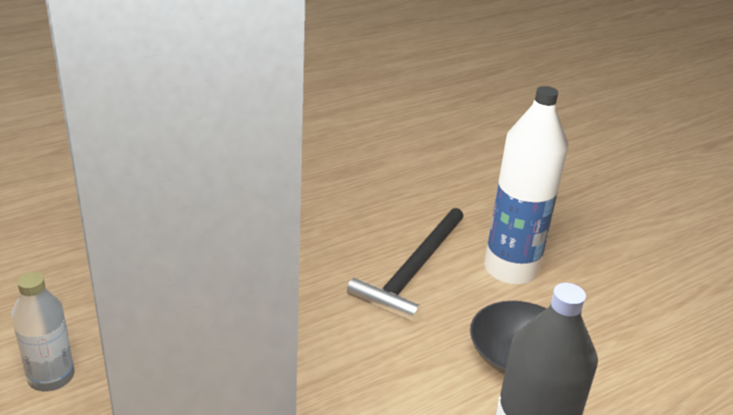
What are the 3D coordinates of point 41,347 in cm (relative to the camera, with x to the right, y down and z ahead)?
(-39.7, 17.1, 103.9)

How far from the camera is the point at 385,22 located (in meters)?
2.127

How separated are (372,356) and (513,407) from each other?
326 mm

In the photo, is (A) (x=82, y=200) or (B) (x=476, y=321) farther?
(B) (x=476, y=321)

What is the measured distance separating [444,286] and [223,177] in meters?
0.655

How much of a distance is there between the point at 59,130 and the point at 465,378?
92.6 centimetres

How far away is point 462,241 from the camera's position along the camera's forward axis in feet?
4.584

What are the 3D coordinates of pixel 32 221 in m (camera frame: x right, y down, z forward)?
(-0.538, 0.023, 1.370)

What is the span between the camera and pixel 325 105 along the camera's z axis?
1.753 m

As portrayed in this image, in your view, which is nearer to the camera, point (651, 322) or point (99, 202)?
point (99, 202)

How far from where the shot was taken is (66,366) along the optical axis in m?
1.083

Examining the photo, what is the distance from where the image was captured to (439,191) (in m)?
1.515

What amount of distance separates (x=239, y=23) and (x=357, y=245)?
76.9 cm

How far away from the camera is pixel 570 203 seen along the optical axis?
150.9 centimetres

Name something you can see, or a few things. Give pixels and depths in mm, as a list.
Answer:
- hammer [405, 273]: 1282 mm

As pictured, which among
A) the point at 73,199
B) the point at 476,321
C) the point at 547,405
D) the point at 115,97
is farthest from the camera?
the point at 73,199

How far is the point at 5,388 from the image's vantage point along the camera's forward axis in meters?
1.082

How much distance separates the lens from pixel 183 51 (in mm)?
639
